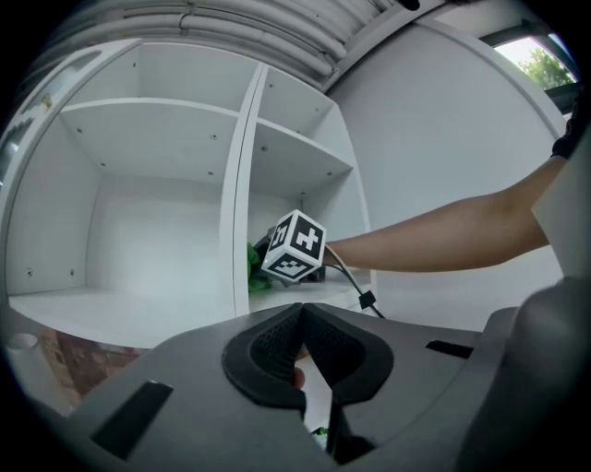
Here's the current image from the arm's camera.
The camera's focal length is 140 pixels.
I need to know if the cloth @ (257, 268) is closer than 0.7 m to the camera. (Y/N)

Y

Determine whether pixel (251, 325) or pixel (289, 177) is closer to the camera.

From the camera's viewpoint, the closer of pixel (251, 325) and pixel (289, 177) is pixel (251, 325).

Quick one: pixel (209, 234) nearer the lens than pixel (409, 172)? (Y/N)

Y

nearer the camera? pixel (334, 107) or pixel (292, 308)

For pixel (334, 107) versus pixel (292, 308), closer to the camera is pixel (292, 308).

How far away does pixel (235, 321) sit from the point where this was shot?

The distance from the camera to pixel (235, 321) comes out to 0.076 m.

